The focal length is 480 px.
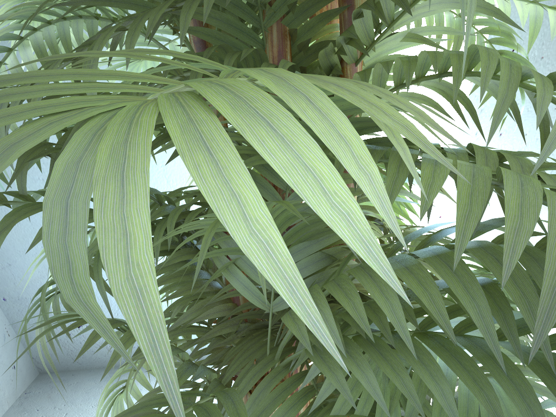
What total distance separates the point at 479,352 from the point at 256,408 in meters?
0.20

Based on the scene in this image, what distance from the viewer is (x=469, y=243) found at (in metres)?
0.29

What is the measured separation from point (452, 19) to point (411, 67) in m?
0.38

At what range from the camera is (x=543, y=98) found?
1.01ft

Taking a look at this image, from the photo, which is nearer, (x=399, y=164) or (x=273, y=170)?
(x=399, y=164)

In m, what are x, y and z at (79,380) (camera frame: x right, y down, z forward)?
(-0.94, 0.82, 2.28)

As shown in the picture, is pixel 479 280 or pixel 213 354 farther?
pixel 213 354

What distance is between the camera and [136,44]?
76 cm

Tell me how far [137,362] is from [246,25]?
508mm

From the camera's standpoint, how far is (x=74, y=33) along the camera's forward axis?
625 mm

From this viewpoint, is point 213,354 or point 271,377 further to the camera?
point 213,354

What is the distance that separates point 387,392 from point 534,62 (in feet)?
4.89

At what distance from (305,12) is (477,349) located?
356 mm

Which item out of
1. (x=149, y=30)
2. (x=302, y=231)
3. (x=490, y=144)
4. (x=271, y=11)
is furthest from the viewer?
(x=490, y=144)

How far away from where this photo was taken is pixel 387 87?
54cm

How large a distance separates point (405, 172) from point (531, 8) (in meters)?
0.51

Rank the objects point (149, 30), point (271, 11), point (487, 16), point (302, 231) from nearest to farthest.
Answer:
1. point (149, 30)
2. point (302, 231)
3. point (271, 11)
4. point (487, 16)

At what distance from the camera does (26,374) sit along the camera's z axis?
224cm

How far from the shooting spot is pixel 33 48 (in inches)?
24.2

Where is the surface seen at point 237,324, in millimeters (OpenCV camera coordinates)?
(-46, 132, 544)

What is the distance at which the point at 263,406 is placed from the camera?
1.33ft

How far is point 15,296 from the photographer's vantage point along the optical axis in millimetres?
1986

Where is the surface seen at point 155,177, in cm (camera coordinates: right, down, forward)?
(-42, -11, 166)
